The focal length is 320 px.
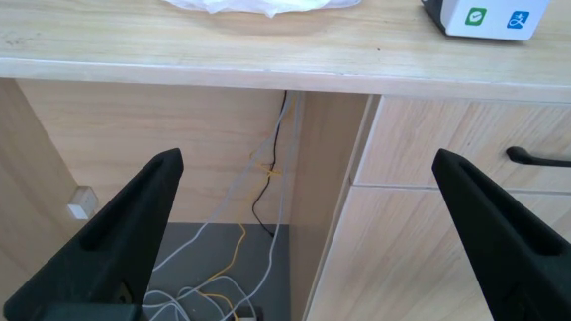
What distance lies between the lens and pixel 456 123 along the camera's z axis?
346 mm

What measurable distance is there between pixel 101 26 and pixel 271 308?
3.133 ft

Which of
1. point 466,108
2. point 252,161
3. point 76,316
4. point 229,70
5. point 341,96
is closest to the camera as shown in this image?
point 76,316

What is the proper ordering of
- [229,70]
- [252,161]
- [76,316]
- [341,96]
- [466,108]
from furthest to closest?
1. [252,161]
2. [341,96]
3. [466,108]
4. [229,70]
5. [76,316]

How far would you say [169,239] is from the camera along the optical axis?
1.166 metres

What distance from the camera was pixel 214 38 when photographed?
1.050 feet

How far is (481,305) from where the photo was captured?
67.8cm

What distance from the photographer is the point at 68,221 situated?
3.254 ft

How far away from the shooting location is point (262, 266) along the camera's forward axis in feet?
3.656

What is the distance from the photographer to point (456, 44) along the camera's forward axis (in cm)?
34.4

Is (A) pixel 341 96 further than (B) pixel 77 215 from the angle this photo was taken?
No

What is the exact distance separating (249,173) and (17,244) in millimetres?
631

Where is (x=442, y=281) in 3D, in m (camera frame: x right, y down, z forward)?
(0.296, 0.230, 0.600)

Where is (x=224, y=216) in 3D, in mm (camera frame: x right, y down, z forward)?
(-230, 213, 1198)

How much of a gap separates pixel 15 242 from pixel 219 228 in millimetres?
585

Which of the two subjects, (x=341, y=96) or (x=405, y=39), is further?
(x=341, y=96)

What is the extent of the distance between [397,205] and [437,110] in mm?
162

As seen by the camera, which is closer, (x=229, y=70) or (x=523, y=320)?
(x=523, y=320)

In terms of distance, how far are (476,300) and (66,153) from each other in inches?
45.04

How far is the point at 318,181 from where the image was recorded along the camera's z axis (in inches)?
23.89

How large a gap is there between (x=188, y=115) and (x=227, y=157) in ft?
0.592

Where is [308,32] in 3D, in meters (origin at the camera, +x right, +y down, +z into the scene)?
(0.023, -0.132, 0.339)

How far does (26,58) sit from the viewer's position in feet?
0.923
